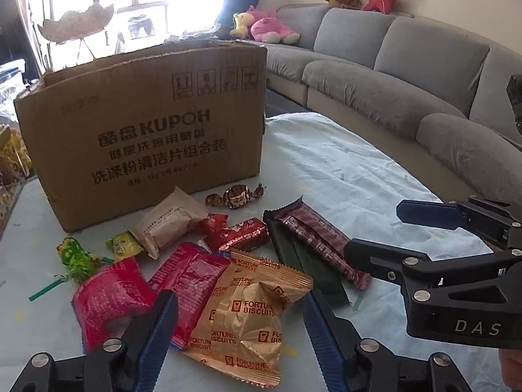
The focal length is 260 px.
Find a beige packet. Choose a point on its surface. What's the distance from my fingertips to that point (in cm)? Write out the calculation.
Where the fingertips would meet: pixel (239, 295), depth ≈ 13.1 cm
Beige packet: pixel (175, 215), depth ≈ 21.4 cm
Forward = object depth - fingertip depth = 21.4 - 13.1 = 8.3 cm
Right of the fingertips ≈ -5.3 cm
Down from the fingertips ≈ -4.5 cm
Straight-line distance = √(forward² + right² + down²) = √(8.3² + (-5.3)² + (-4.5)²) = 10.8 cm
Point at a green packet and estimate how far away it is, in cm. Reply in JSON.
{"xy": [294, 254], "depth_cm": 20.1}
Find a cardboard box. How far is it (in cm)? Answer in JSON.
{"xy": [118, 130], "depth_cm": 19.3}
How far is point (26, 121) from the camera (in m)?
0.14
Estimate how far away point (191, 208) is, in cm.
21.9
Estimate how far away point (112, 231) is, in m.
0.24
